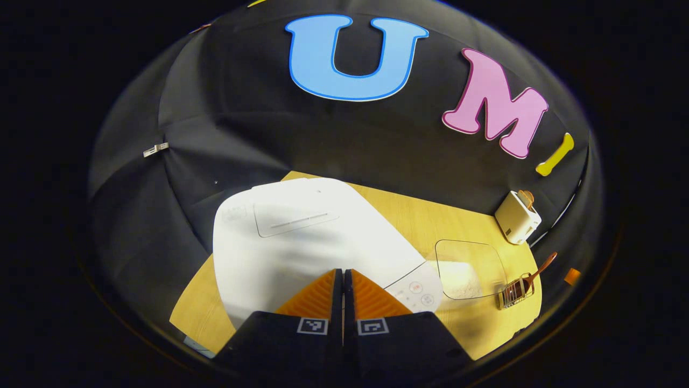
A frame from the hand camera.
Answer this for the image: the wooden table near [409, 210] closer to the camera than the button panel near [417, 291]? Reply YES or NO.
NO
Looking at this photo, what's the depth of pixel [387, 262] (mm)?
176 mm
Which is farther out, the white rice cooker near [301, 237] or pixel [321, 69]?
pixel [321, 69]
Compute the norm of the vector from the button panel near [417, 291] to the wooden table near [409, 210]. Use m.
0.447 m
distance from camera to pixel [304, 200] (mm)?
259 mm
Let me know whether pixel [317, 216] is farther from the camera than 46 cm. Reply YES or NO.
NO
